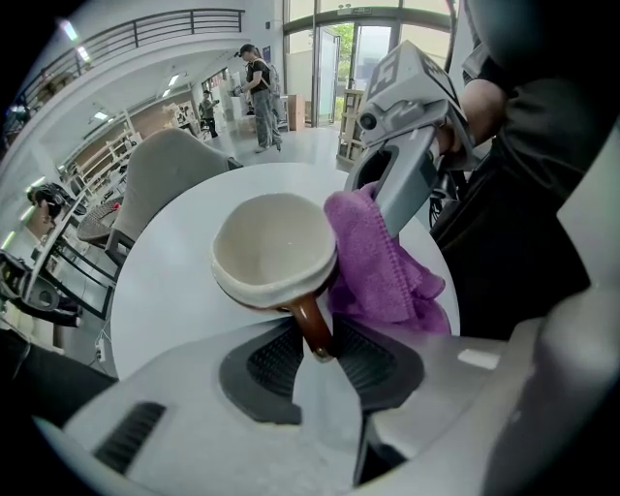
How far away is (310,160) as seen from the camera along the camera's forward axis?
190.6 cm

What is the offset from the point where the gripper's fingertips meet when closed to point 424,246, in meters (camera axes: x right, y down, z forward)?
(0.149, -0.052, 0.072)

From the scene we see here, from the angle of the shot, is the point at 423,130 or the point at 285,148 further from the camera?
the point at 285,148

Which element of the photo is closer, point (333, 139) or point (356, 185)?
point (356, 185)

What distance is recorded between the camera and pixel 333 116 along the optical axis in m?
2.912

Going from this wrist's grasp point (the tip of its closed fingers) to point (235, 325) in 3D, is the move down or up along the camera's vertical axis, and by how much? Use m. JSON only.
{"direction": "down", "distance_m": 0.024}

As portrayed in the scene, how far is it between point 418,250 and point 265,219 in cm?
19.5

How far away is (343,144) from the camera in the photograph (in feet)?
5.921

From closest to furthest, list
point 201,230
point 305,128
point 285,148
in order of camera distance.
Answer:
point 201,230 → point 285,148 → point 305,128

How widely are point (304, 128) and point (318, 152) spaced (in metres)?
1.555

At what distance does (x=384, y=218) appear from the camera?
0.088 m

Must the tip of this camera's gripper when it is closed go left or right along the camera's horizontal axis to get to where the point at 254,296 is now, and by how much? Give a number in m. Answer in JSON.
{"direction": "left", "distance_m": 0.045}

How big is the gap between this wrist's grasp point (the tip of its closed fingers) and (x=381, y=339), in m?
0.055

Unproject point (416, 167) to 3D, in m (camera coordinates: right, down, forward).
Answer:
(0.066, -0.052, 0.079)

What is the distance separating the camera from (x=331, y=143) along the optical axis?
91.62 inches

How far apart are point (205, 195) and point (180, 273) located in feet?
0.520

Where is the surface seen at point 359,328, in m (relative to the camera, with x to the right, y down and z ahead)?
(0.024, 0.046, 0.072)

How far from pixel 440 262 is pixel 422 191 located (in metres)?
0.142

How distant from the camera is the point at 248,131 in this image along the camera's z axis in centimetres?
290.8

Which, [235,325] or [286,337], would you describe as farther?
[235,325]

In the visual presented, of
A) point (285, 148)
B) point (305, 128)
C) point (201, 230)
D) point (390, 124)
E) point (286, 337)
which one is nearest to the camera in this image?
point (286, 337)

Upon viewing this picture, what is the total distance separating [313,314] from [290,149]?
265.4cm

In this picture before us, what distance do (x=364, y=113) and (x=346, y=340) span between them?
0.621ft

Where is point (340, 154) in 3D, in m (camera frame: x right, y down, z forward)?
(0.367, -1.337, 1.935)

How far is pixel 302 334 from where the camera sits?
90 millimetres

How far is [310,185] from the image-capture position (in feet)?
0.841

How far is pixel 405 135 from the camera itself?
9.4 cm
